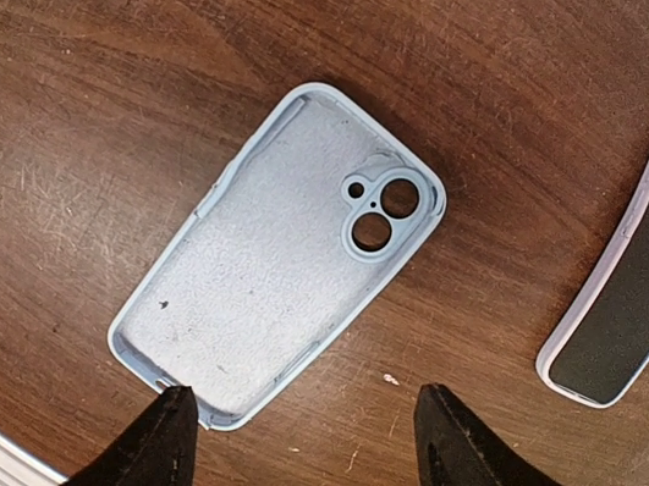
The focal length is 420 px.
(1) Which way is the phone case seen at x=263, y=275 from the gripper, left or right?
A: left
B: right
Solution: A
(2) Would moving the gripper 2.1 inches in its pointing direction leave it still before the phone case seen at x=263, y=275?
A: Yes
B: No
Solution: A
